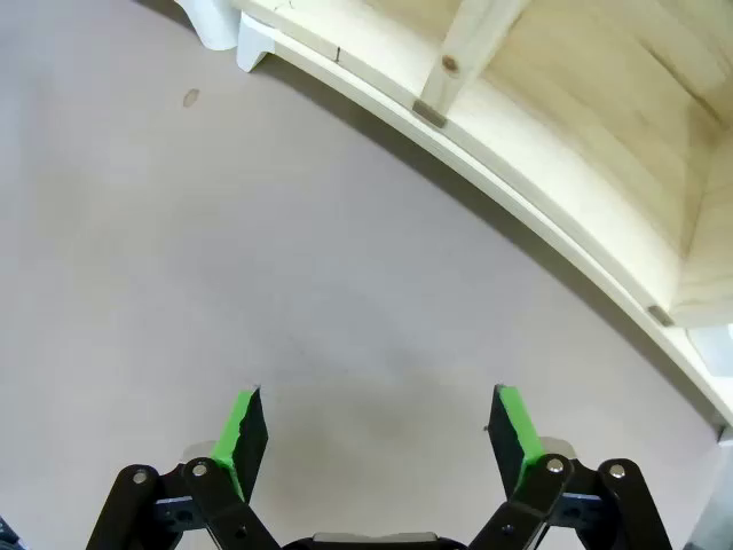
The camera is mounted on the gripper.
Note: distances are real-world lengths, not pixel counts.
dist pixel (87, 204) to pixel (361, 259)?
19.7 cm
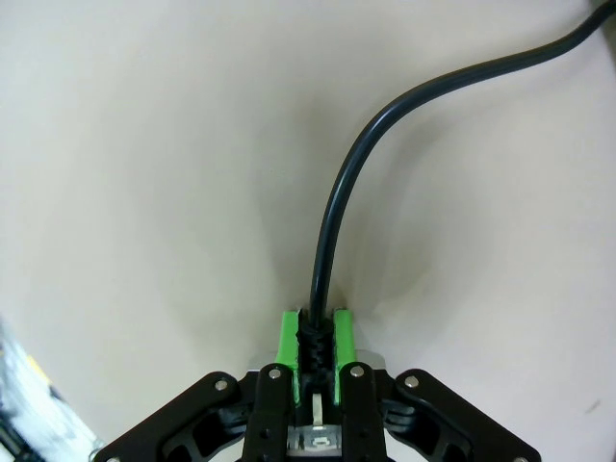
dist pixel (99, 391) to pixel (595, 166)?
31.5 cm
